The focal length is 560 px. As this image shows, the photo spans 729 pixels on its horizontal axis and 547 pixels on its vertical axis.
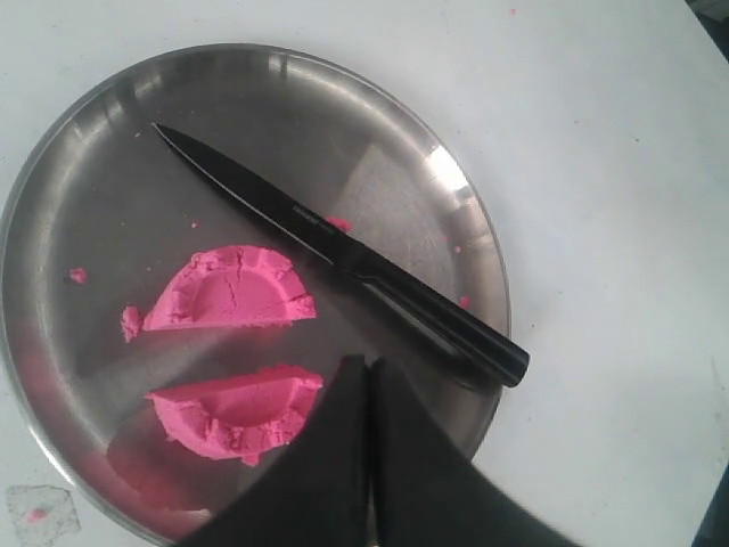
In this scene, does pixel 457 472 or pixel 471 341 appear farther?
pixel 471 341

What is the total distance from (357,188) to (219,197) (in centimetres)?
8.2

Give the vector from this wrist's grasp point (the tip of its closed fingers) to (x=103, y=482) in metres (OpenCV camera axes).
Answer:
(-0.104, 0.060, 0.103)

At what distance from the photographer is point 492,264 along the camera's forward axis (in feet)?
1.128

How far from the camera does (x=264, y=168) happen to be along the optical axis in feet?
1.006

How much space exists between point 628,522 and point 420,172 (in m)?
0.246

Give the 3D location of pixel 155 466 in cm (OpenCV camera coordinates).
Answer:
(-8.8, 9.2, 23.9)

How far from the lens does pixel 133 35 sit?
298 mm

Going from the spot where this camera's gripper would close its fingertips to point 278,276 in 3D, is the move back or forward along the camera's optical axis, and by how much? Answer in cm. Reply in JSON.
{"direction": "forward", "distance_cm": 14.0}

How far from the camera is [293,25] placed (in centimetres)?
34.8

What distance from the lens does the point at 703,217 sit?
47.7cm

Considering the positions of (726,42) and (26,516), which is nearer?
(26,516)

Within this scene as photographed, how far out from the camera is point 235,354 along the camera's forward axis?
269 mm

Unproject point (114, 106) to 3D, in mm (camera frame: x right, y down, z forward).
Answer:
(-119, -68, 270)

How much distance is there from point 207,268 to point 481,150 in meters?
0.219

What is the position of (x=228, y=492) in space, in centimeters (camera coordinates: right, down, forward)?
(-5.9, 10.8, 24.9)

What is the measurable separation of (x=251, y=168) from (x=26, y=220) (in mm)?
108

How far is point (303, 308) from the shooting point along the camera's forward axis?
263 millimetres

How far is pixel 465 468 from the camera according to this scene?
0.249ft

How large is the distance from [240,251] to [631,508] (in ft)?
0.939

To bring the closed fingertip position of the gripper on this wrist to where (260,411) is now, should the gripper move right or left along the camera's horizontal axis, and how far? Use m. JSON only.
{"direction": "left", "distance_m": 0.045}

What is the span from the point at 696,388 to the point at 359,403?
400 millimetres

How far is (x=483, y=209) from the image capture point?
35.0 centimetres

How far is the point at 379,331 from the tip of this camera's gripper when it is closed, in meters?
0.188

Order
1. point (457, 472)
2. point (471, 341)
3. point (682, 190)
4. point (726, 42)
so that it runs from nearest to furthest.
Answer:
point (457, 472)
point (471, 341)
point (682, 190)
point (726, 42)

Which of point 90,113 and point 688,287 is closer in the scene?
point 90,113

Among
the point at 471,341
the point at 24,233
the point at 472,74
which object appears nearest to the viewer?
the point at 24,233
